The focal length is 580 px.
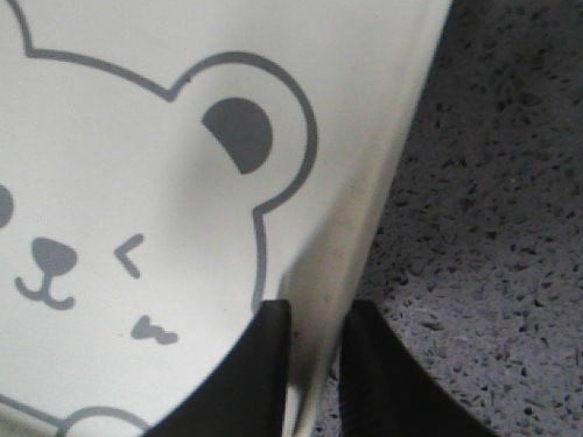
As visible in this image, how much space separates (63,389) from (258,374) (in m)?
0.09

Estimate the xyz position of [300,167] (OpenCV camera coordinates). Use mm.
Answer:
(2, -12, 134)

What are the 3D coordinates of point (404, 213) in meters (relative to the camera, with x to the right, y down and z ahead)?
(0.029, -0.001, 0.149)

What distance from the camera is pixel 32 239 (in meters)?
0.15

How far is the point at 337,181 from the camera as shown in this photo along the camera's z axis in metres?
0.13

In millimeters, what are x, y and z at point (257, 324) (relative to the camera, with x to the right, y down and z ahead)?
(-6, 19, 103)

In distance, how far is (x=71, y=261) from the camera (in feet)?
0.48

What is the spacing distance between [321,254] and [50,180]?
2.71 inches

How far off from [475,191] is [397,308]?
0.121 ft

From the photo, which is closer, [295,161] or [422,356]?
[295,161]

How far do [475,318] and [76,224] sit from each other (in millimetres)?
103

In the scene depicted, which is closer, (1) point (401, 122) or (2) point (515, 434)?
(1) point (401, 122)

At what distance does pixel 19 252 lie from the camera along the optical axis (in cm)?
15.0

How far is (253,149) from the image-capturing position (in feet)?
0.44

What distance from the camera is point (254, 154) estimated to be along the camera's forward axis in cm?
13.5

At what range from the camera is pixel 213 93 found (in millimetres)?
134

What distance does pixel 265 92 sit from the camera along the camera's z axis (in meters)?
0.13

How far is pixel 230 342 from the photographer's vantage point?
143 mm
